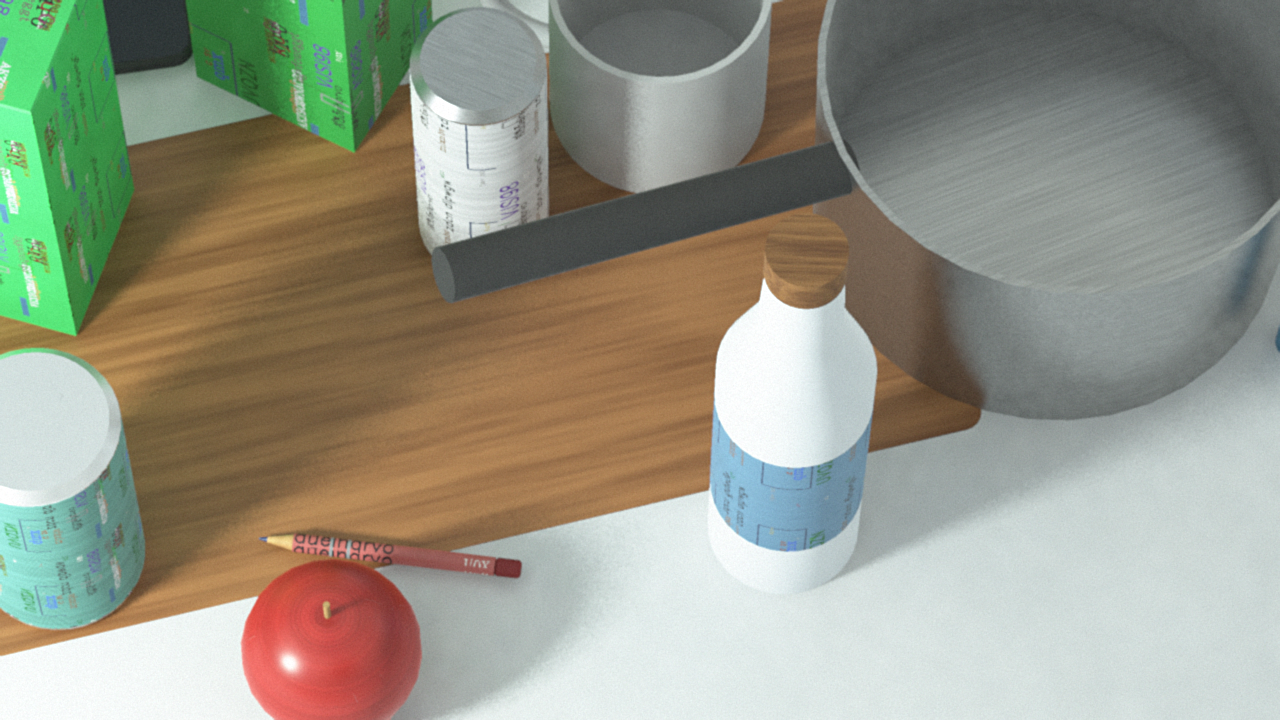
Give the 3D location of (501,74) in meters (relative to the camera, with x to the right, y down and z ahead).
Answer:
(-0.053, -0.110, 1.860)

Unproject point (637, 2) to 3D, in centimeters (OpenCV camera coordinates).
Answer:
(-0.1, -15.0, 201.9)

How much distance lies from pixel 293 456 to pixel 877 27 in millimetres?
298

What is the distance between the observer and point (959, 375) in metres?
1.93

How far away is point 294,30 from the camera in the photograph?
1.93 m

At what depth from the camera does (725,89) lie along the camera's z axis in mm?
1930

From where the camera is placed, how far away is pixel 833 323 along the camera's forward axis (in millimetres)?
1743

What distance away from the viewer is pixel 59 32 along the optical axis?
5.943ft

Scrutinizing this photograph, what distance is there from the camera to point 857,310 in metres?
1.95

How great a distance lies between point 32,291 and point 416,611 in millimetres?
202

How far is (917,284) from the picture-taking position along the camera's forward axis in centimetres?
188.0

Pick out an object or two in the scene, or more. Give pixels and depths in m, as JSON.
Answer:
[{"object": "pot", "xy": [1004, 188], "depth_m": 1.988}]

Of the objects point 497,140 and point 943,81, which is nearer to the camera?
point 497,140

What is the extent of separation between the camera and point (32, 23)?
1813 millimetres

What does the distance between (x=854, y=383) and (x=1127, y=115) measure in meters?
0.28

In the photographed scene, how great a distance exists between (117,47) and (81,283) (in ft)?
0.40

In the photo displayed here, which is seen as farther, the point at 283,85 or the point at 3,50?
the point at 283,85
